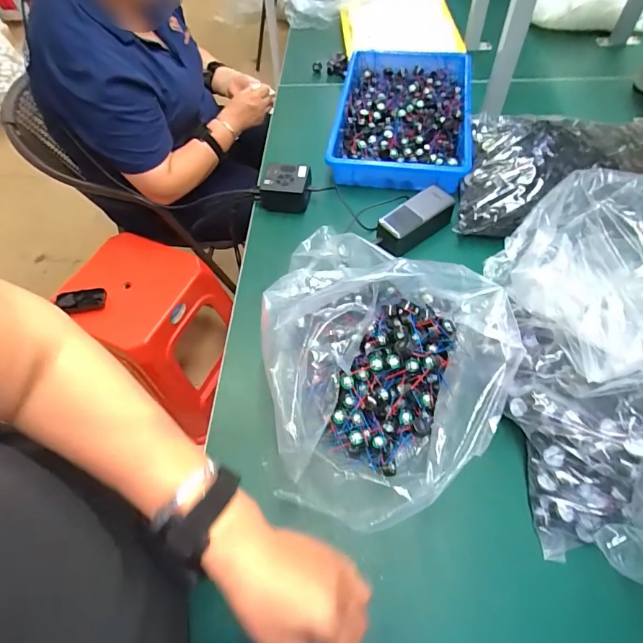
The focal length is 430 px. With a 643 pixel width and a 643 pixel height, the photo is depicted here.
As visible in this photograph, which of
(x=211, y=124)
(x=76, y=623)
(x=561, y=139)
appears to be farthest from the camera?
(x=211, y=124)

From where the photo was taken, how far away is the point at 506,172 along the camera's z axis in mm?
654

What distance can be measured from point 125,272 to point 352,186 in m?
0.633

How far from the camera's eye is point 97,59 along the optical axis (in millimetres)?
787

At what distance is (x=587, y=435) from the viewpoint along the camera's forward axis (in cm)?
42.8

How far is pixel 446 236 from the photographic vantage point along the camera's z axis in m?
0.688

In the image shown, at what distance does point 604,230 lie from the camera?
1.655ft

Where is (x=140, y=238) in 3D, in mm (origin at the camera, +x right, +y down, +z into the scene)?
(-474, -218, 1125)

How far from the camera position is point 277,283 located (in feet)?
1.847

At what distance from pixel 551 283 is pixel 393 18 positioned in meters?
1.002

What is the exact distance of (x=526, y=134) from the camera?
67.5cm

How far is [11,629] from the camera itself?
0.624 ft

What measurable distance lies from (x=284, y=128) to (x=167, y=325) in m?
0.541

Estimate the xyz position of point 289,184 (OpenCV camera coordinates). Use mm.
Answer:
(-56, -236, 741)

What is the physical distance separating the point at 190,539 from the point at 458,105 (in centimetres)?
82.8

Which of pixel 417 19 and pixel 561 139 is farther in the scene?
pixel 417 19

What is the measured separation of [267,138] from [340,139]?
0.298 m

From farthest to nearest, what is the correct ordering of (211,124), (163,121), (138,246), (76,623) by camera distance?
1. (138,246)
2. (211,124)
3. (163,121)
4. (76,623)

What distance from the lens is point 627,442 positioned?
415 mm

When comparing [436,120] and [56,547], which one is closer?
[56,547]

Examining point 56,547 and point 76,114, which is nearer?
point 56,547

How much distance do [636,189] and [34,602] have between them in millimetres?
641

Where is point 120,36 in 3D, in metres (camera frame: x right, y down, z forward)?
(-0.400, -0.566, 0.855)
